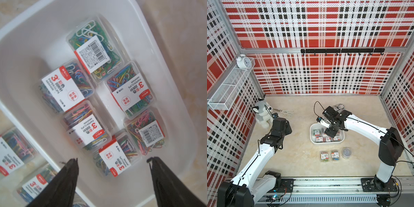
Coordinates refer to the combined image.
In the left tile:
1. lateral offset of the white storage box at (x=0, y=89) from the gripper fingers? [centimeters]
11.5 cm to the left.
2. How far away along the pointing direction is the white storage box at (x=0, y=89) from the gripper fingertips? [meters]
0.046 m forward.
